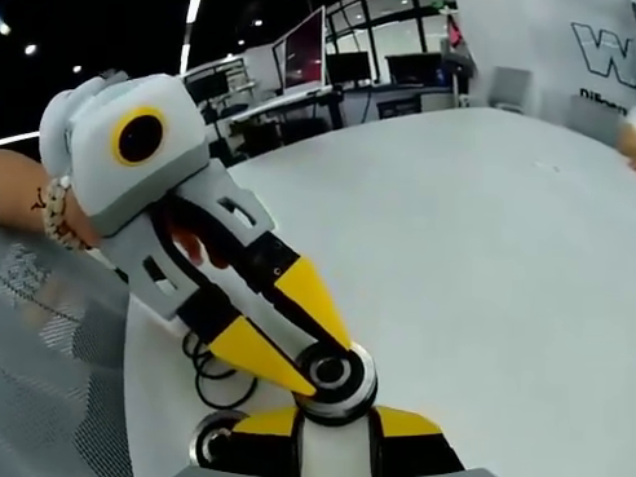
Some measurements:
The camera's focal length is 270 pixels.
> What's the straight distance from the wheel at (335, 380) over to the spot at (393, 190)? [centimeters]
about 24.0 centimeters
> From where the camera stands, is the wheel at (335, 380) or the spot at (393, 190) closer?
the wheel at (335, 380)
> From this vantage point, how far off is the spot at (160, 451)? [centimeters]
about 10.2 centimeters
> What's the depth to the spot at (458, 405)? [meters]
about 0.101 meters
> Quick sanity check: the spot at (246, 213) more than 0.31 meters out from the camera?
nope
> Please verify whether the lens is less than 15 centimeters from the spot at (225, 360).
yep
